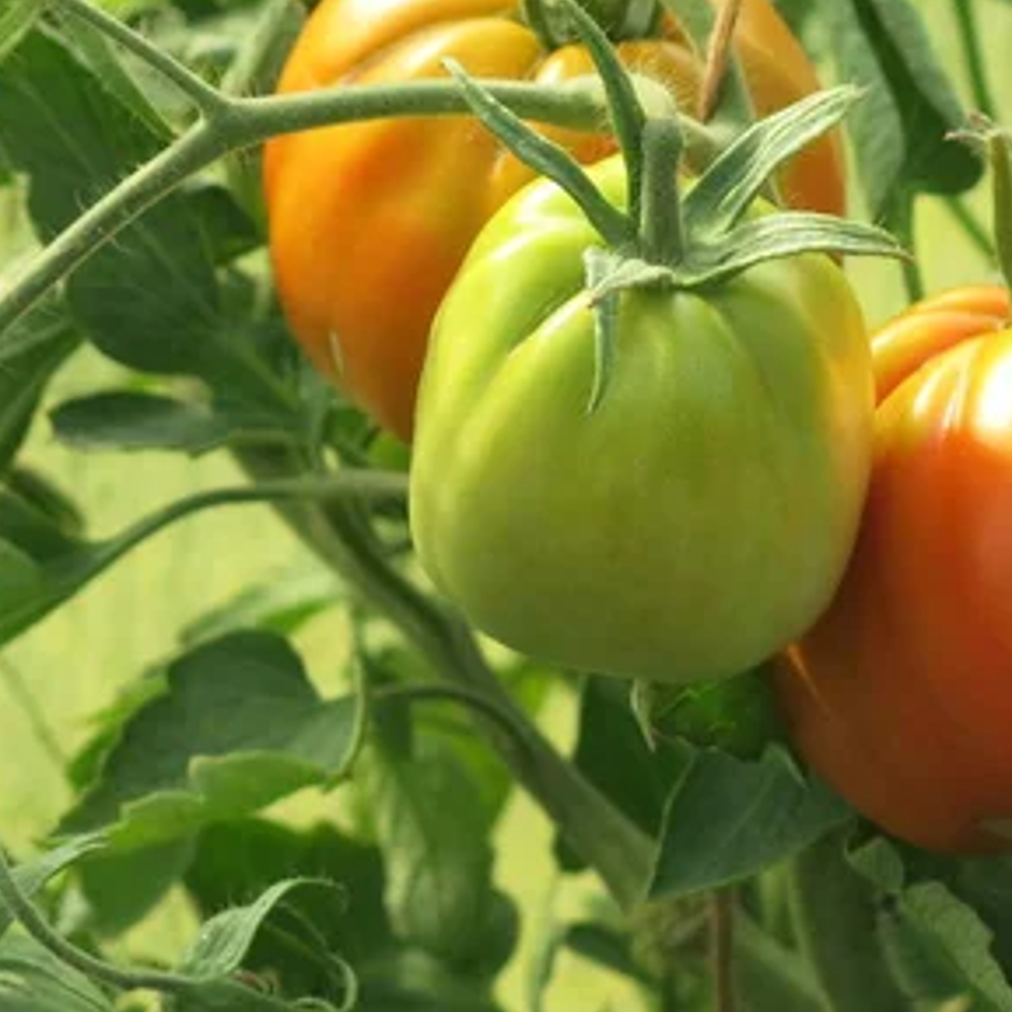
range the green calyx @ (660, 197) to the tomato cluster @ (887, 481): 6.6 cm
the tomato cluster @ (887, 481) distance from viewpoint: 51.1 cm
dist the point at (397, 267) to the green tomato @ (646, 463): 9.6 cm
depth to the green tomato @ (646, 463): 46.4 cm
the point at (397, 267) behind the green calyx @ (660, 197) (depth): 8.4 cm
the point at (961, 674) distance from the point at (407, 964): 25.8 cm
